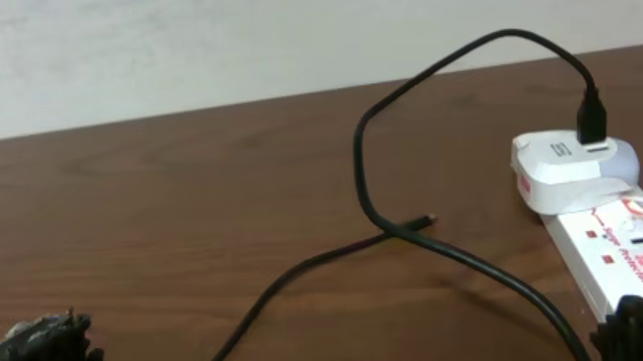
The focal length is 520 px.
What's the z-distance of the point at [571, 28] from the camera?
It's about 22.3 inches away.
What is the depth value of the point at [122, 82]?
Its depth is about 24.5 inches.
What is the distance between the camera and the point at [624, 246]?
Looks like 11.4 inches.
